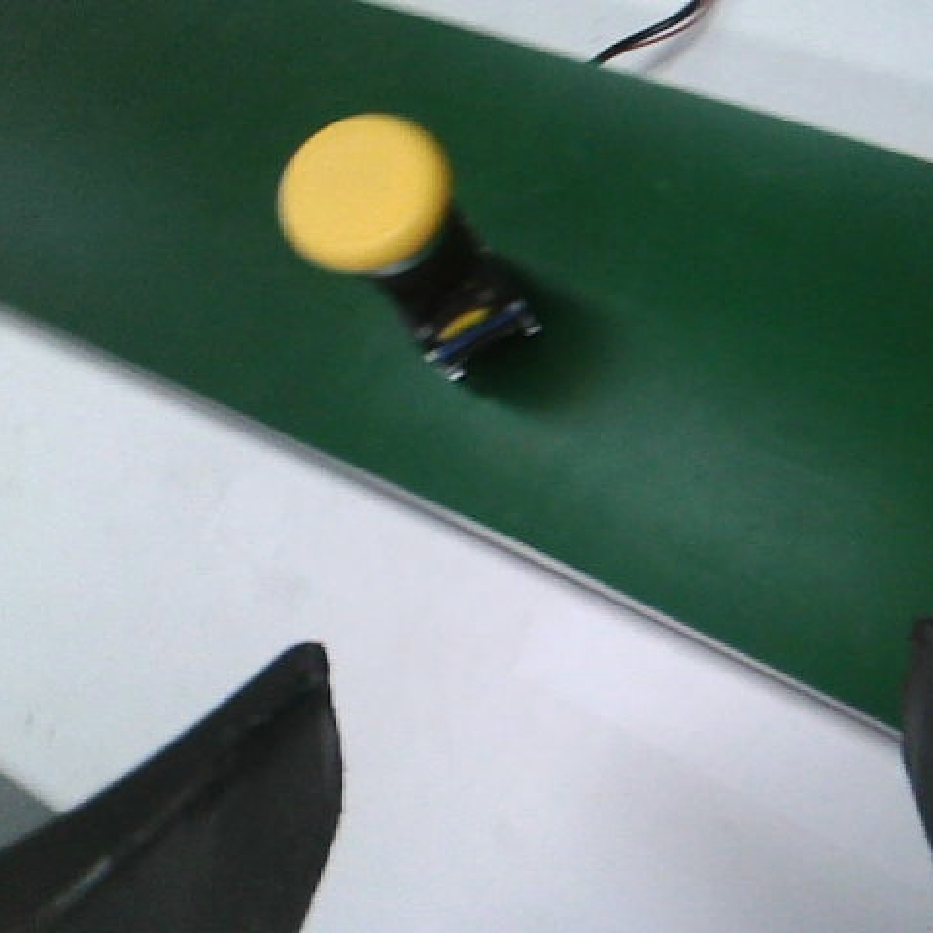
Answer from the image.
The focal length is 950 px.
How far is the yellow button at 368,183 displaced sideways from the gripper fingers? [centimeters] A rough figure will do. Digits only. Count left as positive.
+5
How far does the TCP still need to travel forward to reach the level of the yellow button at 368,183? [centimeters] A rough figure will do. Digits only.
11
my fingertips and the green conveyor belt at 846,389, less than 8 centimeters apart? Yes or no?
No
